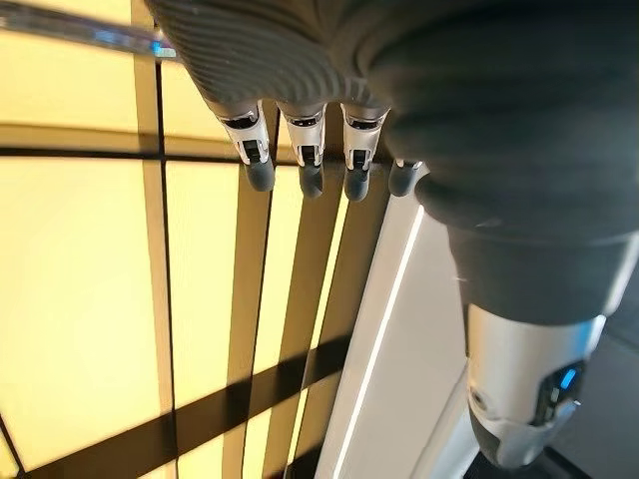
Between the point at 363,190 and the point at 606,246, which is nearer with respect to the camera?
the point at 606,246

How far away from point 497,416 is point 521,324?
0.096ft

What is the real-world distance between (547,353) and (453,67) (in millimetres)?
56

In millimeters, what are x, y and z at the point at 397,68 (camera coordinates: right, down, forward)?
(13, -33, 53)

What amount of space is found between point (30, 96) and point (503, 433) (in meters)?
0.455

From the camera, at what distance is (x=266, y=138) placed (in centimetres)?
14.1

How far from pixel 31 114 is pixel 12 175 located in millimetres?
69

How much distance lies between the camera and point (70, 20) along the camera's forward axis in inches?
11.28

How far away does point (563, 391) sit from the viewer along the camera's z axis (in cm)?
6.6

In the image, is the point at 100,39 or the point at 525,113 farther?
the point at 100,39

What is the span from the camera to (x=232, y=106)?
98 millimetres

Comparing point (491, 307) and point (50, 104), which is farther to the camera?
point (50, 104)

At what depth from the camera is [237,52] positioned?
7.1cm

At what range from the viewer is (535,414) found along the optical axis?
0.070 m

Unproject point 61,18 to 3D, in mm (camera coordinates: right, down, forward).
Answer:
(-243, -222, 281)

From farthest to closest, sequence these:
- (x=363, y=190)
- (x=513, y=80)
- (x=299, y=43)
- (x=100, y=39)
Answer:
1. (x=100, y=39)
2. (x=363, y=190)
3. (x=299, y=43)
4. (x=513, y=80)

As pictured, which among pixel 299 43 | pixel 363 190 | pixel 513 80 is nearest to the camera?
pixel 513 80

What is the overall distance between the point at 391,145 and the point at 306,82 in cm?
3.1

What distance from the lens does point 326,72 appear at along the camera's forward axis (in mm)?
74

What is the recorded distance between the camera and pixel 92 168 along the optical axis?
371 millimetres

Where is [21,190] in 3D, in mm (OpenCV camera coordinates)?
(-331, -74, 338)

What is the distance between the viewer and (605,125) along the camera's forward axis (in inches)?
1.66
